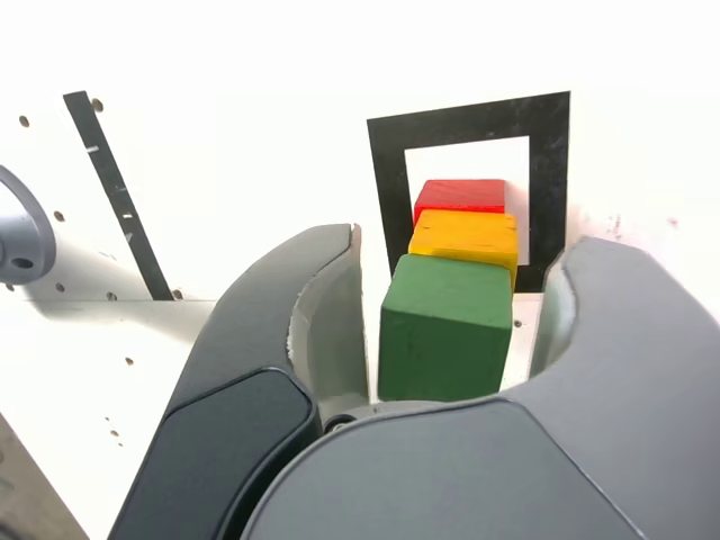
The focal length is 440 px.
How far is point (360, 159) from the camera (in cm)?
24.0
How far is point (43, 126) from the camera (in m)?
0.287
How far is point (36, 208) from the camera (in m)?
0.319
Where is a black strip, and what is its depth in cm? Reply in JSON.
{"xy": [79, 104], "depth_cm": 27.2}
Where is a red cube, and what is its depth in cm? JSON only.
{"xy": [466, 196], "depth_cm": 20.6}
